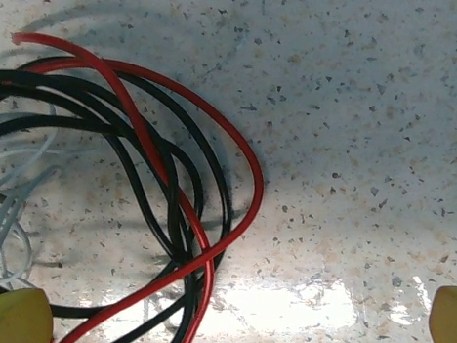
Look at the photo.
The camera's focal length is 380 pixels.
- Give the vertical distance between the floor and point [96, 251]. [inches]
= 0.0
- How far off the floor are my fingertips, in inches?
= 1.9
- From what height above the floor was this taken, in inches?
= 5.3
